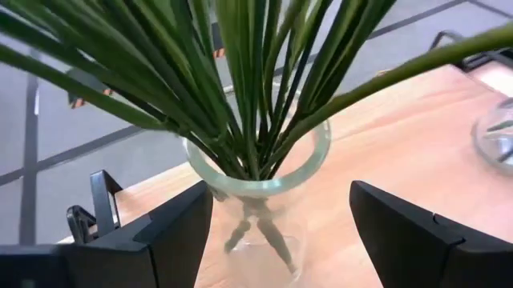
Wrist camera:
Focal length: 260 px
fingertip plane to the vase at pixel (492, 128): 0.183 m
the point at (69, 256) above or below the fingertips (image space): Below
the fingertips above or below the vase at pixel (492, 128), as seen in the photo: Below
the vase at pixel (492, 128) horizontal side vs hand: Right
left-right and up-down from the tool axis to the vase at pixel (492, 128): 0.252 m right; 0.024 m down
